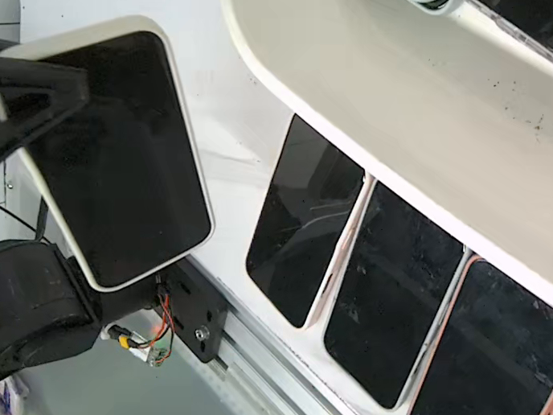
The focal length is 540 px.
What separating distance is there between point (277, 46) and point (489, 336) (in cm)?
18.9

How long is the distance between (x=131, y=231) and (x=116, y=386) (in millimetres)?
433

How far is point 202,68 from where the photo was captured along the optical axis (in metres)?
0.443

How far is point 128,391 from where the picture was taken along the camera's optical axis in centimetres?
65.9

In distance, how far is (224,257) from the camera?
47.9cm

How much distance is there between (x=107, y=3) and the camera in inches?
20.71

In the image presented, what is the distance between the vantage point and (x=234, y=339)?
499mm

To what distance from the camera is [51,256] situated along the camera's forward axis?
0.481 meters

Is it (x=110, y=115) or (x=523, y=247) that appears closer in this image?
(x=523, y=247)

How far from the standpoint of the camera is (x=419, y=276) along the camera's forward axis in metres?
0.324

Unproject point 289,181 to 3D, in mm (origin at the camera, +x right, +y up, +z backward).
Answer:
(12, 18, -400)

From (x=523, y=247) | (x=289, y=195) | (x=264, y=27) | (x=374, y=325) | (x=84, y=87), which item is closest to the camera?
(x=523, y=247)

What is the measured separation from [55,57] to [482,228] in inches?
6.89

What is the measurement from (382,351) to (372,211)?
3.53 inches

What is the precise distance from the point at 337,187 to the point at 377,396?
0.137 meters

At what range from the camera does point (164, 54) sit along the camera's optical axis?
245 millimetres

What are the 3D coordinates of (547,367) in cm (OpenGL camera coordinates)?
(14.4, -8.2, -26.9)

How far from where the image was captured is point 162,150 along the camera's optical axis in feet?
0.885

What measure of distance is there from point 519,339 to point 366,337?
0.118 meters

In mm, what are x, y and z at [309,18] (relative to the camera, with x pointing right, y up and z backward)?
(19, 98, -303)

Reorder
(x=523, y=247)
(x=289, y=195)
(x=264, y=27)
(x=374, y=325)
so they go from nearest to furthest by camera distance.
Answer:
(x=523, y=247), (x=264, y=27), (x=374, y=325), (x=289, y=195)

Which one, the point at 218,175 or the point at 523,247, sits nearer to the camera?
the point at 523,247
